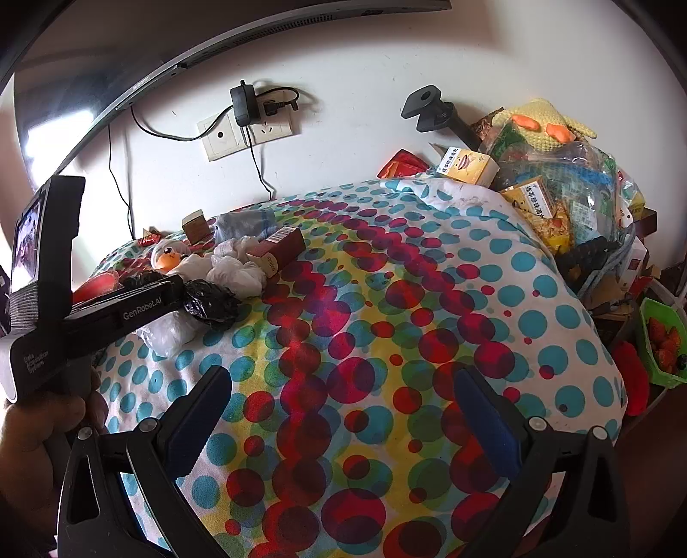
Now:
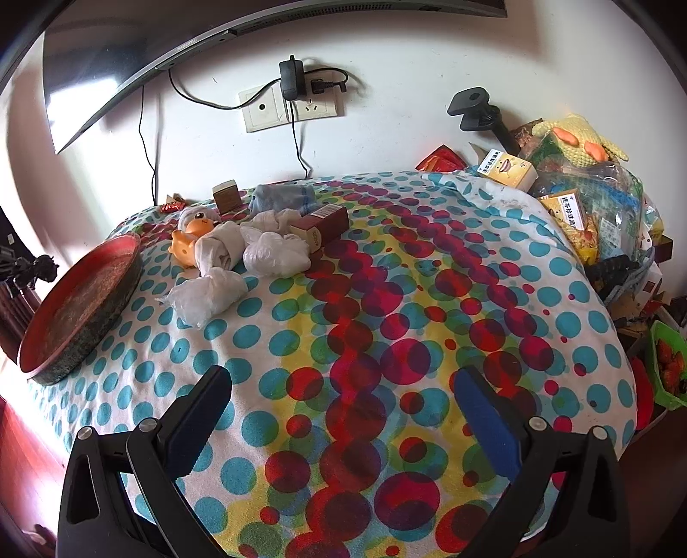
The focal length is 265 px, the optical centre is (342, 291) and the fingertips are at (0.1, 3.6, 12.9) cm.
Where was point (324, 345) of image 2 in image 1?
[276, 368]
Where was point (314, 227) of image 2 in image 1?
[268, 253]
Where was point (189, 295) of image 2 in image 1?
[160, 328]
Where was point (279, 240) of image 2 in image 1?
[234, 270]
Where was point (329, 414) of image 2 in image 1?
[280, 435]
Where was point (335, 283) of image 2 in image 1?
[288, 306]
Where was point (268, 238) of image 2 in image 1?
[224, 268]
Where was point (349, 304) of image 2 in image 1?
[301, 326]
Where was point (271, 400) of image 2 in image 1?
[230, 423]
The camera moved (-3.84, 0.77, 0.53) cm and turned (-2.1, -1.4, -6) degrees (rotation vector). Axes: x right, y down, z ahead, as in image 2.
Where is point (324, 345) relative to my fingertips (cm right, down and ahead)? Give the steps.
In image 1: (276, 368)
Lens distortion: too large to triangulate
Depth by eye ≈ 19.0 cm
Right of the camera = (x - centre x) × depth / focal length = (324 - 342) × 19.0 / 265 = -1.3 cm
Down from the camera = (y - centre y) × depth / focal length = (345 - 291) × 19.0 / 265 = 3.9 cm
From the fingertips = (right, down, depth) - fingertips = (-1.3, 3.9, 19.0) - (0.1, 3.6, 12.9) = (-1.4, 0.3, 6.1) cm
If I closed now, would that point be between the fingertips? no
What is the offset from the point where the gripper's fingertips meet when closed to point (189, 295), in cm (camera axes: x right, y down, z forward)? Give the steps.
In image 1: (160, 328)
Lens distortion: too large to triangulate
Depth by eye ≈ 20.4 cm
Right of the camera ≈ -13.3 cm
Down from the camera ≈ 0.4 cm
From the fingertips = (right, down, depth) - fingertips = (-13.3, 0.4, 20.4) - (0.1, 3.6, 12.9) = (-13.4, -3.2, 7.5) cm
If I closed now, would that point be between the fingertips? no
